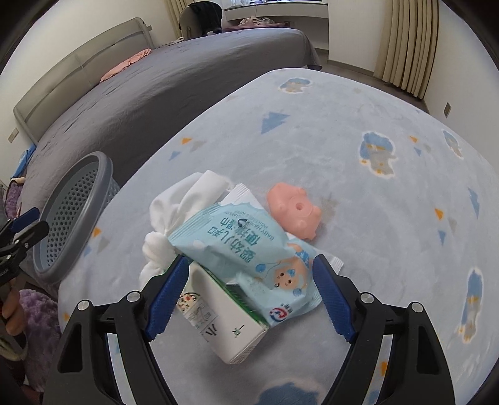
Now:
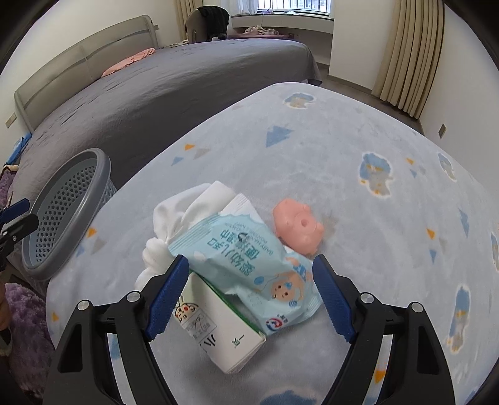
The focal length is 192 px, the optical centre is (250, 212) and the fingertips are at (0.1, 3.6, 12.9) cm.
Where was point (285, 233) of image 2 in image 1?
[280, 217]
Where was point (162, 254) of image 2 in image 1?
[162, 246]
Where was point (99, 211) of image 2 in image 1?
[103, 211]
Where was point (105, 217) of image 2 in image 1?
[108, 217]
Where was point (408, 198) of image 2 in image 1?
[412, 177]
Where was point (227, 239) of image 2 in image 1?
[227, 226]
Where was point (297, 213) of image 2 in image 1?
[291, 197]
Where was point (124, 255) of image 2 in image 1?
[127, 251]
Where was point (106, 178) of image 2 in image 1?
[108, 179]
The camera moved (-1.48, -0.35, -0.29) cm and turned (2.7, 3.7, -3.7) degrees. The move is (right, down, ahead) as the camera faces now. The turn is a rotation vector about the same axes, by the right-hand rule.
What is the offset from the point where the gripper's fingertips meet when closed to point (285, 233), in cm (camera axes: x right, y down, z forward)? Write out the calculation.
In image 1: (280, 217)
Lens distortion: small
Corrected for the turn = (280, 217) rotated by (-2.7, -3.7, 3.7) degrees = (267, 228)
Shift in x = 267 - 285 = -18 px
Pixels from centre = 267 - 250 = 17 px
Depth = (focal length * move right - pixels from centre * move ahead) / shift = (192 * (-1.48) - 17 * (-0.29)) / (-18) = (-284.16 - (-4.93)) / (-18) = -279.23 / (-18) = 15.5 cm
Right of the camera = (x - centre x) * depth / focal length = (285 - 250) * 15.5 / 192 = 2.8 cm
Down from the camera = (y - centre y) * depth / focal length = (233 - 212) * 15.5 / 192 = 1.7 cm
Offset = (right, down, depth) - fingertips = (2.8, 1.7, 15.5) - (0.1, 3.6, 12.9) = (2.7, -1.9, 2.6) cm
Between the fingers? no
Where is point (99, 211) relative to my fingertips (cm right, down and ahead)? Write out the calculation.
In image 1: (103, 211)
Lens distortion: significant, but it mostly cancels in the depth
Corrected for the turn = (103, 211) rotated by (-2.7, -3.7, 3.7) degrees = (82, 210)
Shift in x = 82 - 99 = -17 px
Pixels from centre = 82 - 250 = -168 px
Depth = (focal length * move right - pixels from centre * move ahead) / shift = (192 * (-1.48) - (-168) * (-0.29)) / (-17) = (-284.16 - 48.72) / (-17) = -332.88 / (-17) = 19.6 cm
Right of the camera ~ -20.0 cm
Down from the camera ~ -0.2 cm
Offset = (right, down, depth) - fingertips = (-20.0, -0.2, 19.6) - (0.1, 3.6, 12.9) = (-20.1, -3.8, 6.7) cm
Between the fingers? no
